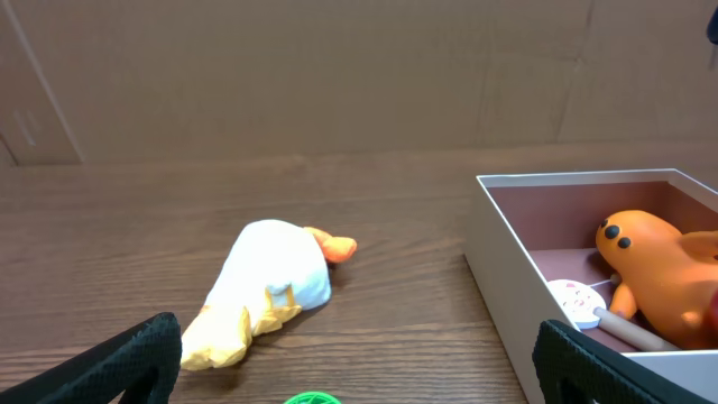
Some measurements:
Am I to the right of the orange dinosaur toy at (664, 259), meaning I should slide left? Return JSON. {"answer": false}
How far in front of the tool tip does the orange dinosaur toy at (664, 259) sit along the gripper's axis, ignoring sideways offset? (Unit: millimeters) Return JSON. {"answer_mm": 165}
